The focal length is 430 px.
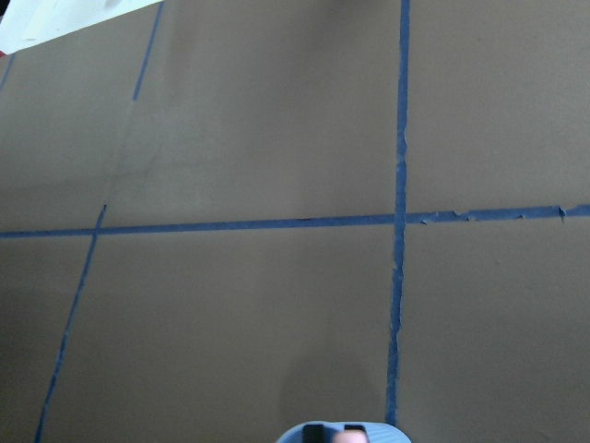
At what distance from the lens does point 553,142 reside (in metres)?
0.35

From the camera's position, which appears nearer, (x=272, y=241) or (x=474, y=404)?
(x=474, y=404)

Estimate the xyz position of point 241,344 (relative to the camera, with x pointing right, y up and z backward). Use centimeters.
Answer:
(-5.3, -12.0, -40.9)

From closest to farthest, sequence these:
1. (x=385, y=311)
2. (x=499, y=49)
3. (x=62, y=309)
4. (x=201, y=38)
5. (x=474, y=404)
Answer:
1. (x=474, y=404)
2. (x=385, y=311)
3. (x=499, y=49)
4. (x=62, y=309)
5. (x=201, y=38)

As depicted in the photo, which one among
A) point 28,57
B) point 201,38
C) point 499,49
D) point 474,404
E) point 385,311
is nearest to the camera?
point 474,404

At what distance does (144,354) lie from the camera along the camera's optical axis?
0.45 metres

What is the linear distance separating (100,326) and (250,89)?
334mm

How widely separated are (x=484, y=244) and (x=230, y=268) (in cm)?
24.5

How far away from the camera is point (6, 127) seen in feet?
2.46

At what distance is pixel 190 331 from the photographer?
0.44 m

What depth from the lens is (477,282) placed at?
0.34m

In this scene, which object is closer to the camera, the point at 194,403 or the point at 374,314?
the point at 374,314

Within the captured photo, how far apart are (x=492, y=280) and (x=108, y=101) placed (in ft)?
1.91

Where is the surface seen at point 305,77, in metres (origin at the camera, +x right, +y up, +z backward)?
(0.011, 0.165, -0.495)

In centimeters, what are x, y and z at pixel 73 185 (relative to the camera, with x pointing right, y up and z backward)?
(-31.9, 5.0, -61.1)

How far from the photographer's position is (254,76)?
0.53 m

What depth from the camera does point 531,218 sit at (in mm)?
341

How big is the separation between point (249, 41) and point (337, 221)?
296mm

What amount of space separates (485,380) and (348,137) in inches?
10.04

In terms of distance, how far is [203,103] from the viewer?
1.816 ft

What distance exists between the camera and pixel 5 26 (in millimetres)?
1180

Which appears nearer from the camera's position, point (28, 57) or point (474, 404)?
point (474, 404)

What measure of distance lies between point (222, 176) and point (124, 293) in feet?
0.58
